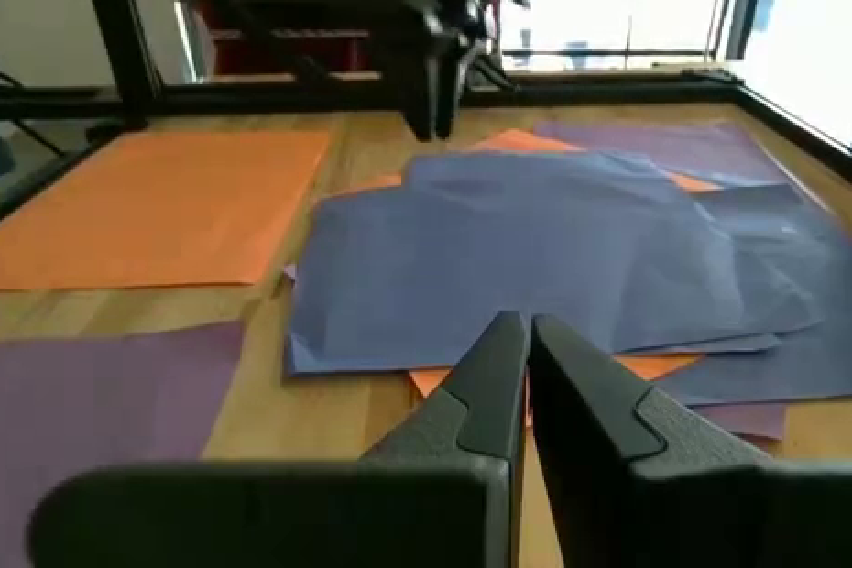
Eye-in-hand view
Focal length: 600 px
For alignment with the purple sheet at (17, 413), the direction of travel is left.
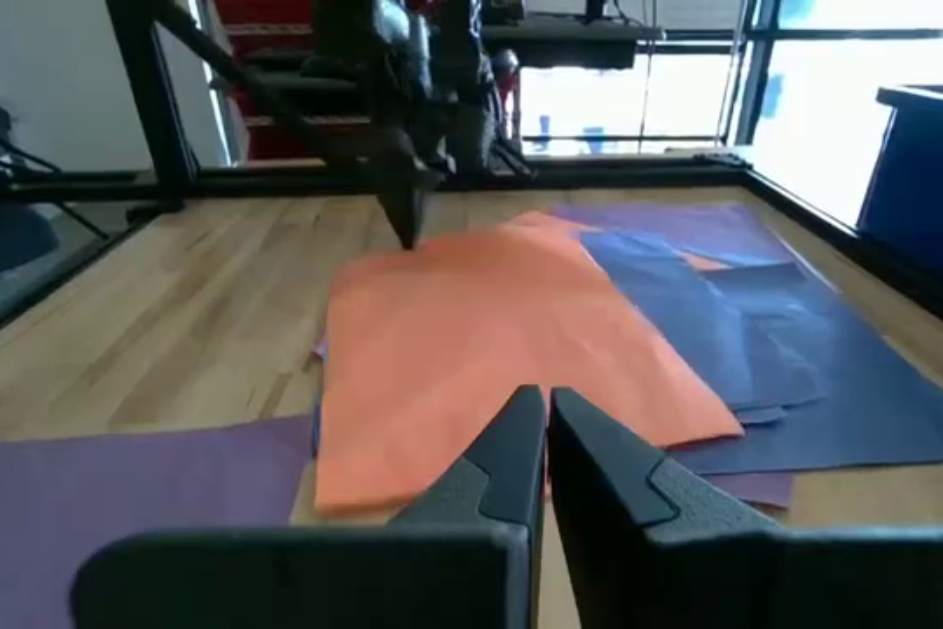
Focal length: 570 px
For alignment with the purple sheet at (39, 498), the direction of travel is left.
